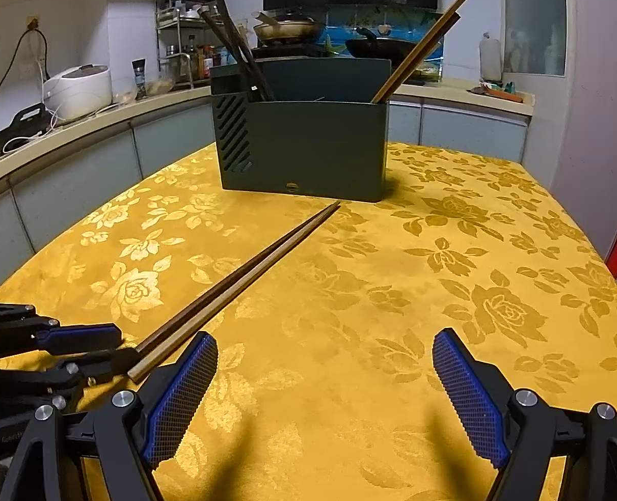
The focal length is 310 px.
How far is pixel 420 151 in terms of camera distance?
0.543 m

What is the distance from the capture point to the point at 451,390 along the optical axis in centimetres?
9.3

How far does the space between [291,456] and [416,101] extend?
1.061 m

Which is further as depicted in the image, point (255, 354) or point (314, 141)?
point (314, 141)

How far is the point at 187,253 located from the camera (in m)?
0.276

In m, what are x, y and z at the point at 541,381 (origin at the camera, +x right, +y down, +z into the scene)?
(0.142, 0.081, 0.141)

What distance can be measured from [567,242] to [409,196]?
0.676 ft

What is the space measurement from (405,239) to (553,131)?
2.498 ft

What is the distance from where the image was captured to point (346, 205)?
1.130ft

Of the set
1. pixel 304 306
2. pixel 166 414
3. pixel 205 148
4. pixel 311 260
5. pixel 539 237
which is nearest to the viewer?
pixel 166 414

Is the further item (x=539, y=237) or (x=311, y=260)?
(x=539, y=237)

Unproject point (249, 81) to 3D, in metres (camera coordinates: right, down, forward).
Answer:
(-0.067, -0.189, 0.312)

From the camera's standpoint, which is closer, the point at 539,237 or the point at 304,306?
the point at 304,306

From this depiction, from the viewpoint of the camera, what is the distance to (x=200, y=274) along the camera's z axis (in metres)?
0.248

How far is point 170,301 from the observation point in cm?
22.0

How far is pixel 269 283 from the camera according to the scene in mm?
236

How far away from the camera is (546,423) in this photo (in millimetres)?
54

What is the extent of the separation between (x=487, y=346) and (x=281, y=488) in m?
0.148

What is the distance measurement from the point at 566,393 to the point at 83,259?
0.429 metres

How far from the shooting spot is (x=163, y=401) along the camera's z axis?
0.242 feet

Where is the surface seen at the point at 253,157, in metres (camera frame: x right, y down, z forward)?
(-0.068, -0.114, 0.369)

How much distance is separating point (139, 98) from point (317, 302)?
1.310m

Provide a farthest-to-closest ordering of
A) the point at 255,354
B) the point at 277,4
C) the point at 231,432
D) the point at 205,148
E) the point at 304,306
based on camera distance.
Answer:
the point at 277,4 → the point at 205,148 → the point at 304,306 → the point at 255,354 → the point at 231,432
